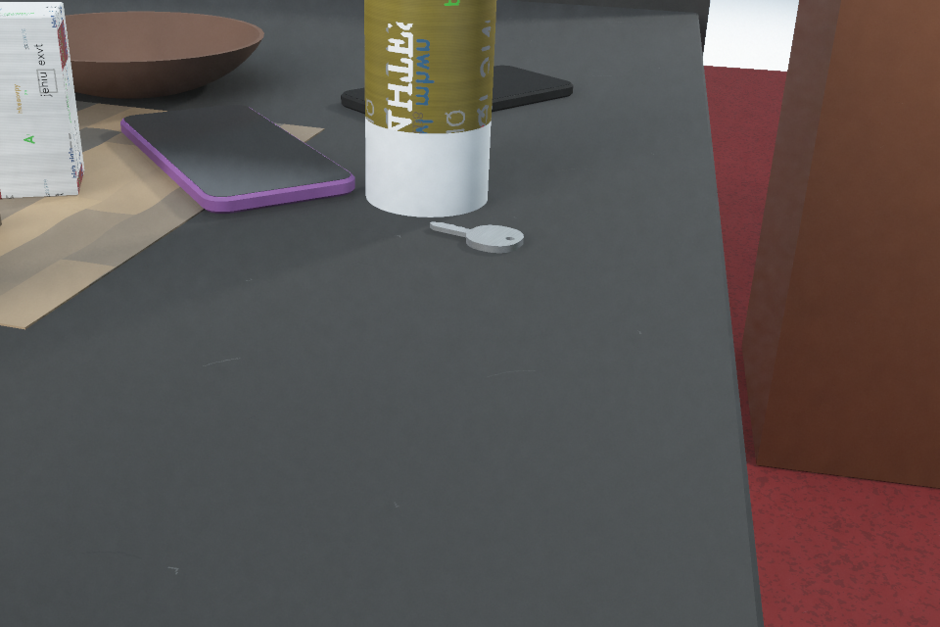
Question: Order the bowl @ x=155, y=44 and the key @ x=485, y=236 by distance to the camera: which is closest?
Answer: key

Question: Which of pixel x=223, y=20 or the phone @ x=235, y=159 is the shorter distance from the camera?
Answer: phone @ x=235, y=159

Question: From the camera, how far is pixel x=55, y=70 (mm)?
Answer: 470

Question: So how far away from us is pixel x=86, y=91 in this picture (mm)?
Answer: 642

